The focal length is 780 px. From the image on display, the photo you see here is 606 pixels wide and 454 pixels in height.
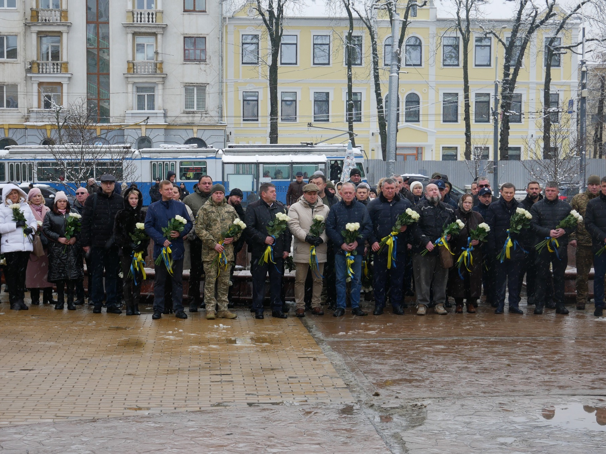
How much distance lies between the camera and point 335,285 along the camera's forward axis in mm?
12121

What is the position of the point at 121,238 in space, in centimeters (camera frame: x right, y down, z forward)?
(-267, 17, 1151)

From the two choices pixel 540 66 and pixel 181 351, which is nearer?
pixel 181 351

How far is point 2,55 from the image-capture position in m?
48.7

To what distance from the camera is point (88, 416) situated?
645 centimetres

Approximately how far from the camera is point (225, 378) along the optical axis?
305 inches

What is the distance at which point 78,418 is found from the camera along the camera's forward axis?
251 inches

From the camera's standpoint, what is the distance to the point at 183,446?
5.63 meters

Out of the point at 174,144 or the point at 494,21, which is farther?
the point at 494,21

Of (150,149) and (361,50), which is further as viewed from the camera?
(361,50)

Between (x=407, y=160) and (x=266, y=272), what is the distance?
39241mm

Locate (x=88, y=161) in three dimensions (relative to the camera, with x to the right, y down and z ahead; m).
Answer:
(-9.17, -2.78, 33.47)

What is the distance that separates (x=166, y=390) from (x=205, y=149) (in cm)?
2751

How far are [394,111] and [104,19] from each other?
31.0m

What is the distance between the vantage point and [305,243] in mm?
11758

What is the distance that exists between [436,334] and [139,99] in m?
41.8

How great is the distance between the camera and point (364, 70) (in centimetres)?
5115

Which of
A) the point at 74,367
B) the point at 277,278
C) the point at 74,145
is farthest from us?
the point at 74,145

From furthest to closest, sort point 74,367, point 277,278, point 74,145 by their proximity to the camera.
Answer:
point 74,145 > point 277,278 > point 74,367

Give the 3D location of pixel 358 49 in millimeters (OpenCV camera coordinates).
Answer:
(3578, -11417, 50524)

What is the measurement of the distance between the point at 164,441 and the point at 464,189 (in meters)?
39.5

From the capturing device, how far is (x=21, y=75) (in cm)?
4867

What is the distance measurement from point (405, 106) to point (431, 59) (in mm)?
3471
